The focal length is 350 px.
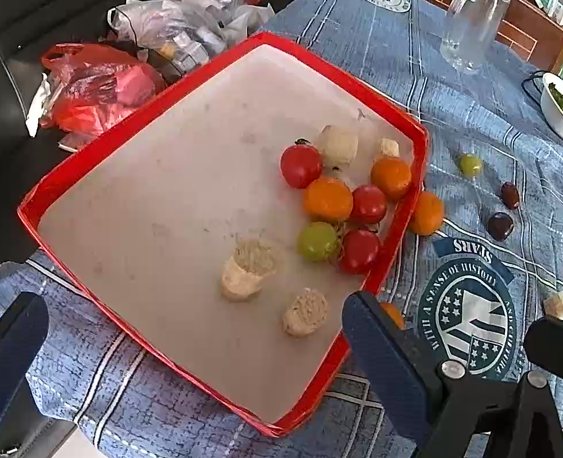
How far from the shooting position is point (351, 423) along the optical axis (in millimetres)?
194

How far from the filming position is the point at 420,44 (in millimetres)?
493

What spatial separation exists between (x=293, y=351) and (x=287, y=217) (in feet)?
0.312

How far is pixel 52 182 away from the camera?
0.610 ft

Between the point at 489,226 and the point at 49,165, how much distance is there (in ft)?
2.469

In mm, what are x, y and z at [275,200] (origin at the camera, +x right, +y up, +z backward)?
(-5, 21, -257)

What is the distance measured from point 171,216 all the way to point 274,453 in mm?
166

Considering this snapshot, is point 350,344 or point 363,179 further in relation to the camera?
point 363,179

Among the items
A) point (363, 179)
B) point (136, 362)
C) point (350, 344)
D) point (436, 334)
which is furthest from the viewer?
point (363, 179)

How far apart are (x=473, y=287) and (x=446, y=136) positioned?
0.584ft

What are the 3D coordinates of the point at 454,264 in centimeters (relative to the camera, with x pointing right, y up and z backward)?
(15.1, -3.3, -27.9)

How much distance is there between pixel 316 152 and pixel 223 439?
0.667 feet

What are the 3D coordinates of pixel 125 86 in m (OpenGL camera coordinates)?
(-0.298, 0.280, -0.600)

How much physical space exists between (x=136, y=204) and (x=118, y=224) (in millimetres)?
20

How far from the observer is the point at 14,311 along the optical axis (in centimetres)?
7.4

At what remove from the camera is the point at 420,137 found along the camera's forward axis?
32.5 cm

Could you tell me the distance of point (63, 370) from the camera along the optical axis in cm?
16.6

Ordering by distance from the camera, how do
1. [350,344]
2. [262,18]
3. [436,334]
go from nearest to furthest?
[350,344] < [436,334] < [262,18]

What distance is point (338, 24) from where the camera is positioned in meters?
0.453

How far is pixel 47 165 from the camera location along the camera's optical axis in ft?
1.956

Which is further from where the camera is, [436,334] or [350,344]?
[436,334]

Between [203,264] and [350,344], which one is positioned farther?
[203,264]

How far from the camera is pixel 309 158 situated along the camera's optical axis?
10.02 inches
